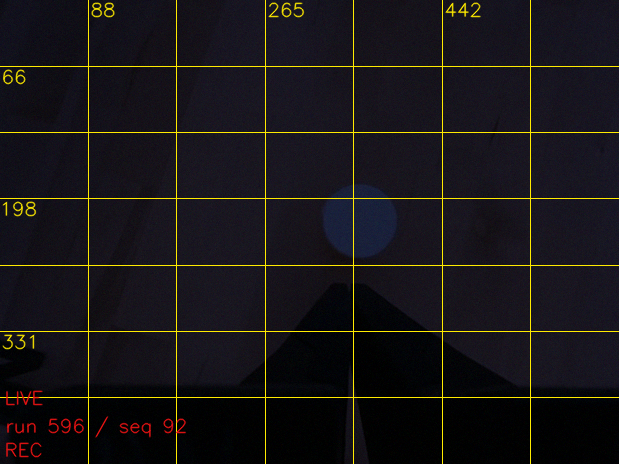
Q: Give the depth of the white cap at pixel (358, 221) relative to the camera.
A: 25.2 centimetres
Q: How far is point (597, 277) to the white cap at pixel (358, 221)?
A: 21.1 centimetres
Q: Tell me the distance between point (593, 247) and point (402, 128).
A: 17.7 centimetres
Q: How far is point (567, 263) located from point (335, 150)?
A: 20.1 centimetres
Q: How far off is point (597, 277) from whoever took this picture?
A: 32.2 centimetres
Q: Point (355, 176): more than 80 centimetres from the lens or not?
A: no
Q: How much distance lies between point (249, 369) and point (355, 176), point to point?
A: 16.5 centimetres
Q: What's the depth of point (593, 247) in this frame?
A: 32.5 centimetres
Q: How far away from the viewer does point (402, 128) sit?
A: 33.2 centimetres
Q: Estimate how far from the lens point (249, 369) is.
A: 30.2 centimetres
